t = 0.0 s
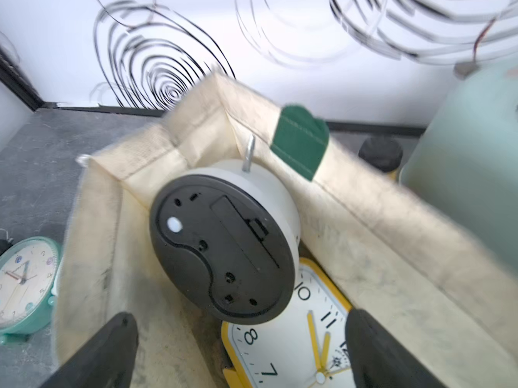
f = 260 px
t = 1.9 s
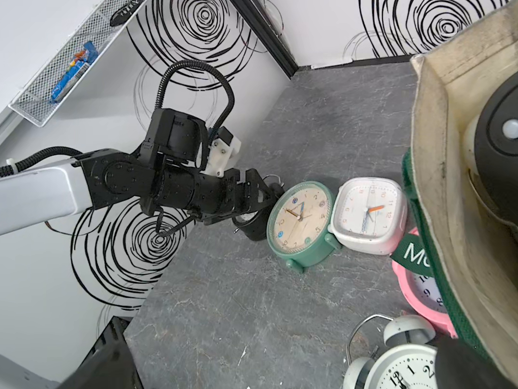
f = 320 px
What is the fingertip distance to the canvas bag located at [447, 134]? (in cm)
Something like 18.1 centimetres.
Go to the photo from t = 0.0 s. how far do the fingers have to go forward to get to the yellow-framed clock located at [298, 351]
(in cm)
Looks like 6.1 centimetres.
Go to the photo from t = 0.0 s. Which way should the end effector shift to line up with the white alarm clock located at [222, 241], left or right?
Left, I think.
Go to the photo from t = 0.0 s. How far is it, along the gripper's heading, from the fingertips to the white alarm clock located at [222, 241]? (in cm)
7.9 centimetres forward.
